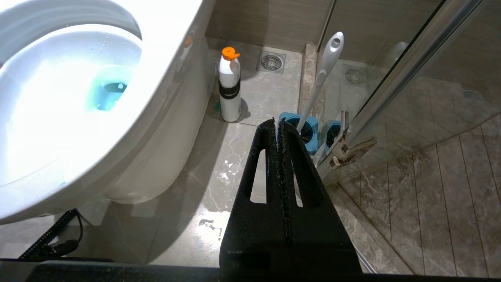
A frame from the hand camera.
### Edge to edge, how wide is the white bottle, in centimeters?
5.6 centimetres.

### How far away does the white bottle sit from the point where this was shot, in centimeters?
61.3 centimetres.

